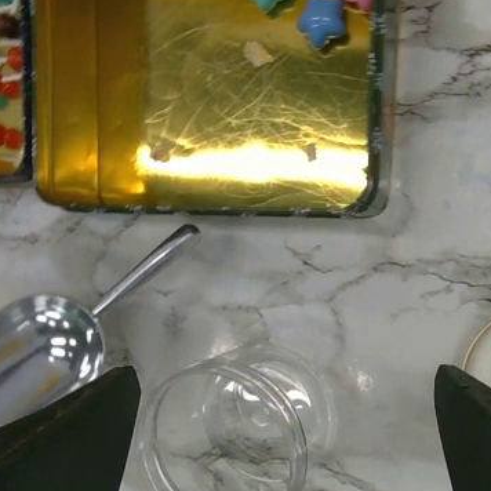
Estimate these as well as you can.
Please report the left/right offset of the shiny gold rectangular tin near [162, 111] from the gripper. Measure in centimeters. Answer: Left 7.1 cm
From this vantage point, how far off is the shiny gold rectangular tin near [162, 111] in centimeters? Answer: 29.6 cm
Looking at the gripper, is the shiny metal scoop off to its left or its right? Answer: Left
How far should I advance the hand so its fingertips are level with the shiny metal scoop in centimeters? Answer: 7.5 cm
